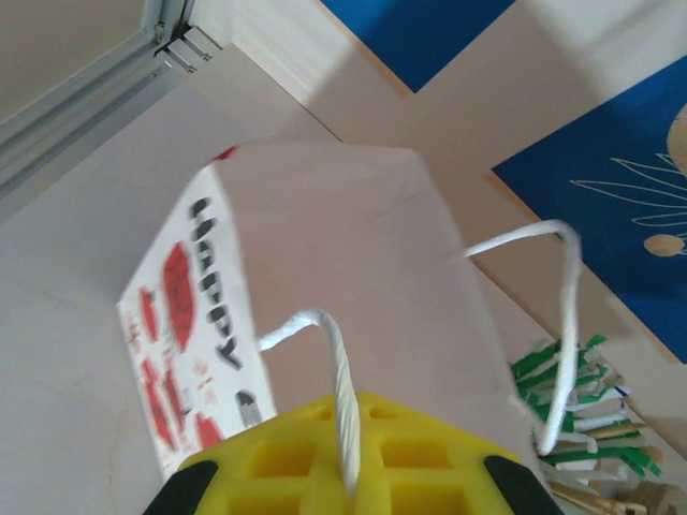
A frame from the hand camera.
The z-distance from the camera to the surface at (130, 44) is 47.4 centimeters.
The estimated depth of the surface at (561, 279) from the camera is 56.8 centimeters.
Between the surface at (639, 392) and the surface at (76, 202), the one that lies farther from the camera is the surface at (639, 392).
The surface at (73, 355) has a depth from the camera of 33.5 centimeters.
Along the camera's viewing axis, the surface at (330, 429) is 7.3 centimeters out.
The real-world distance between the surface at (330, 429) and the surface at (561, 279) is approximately 57.7 centimeters.
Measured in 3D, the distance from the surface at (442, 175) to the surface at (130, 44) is 39.4 centimeters.
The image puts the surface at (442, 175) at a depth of 52.4 centimeters.
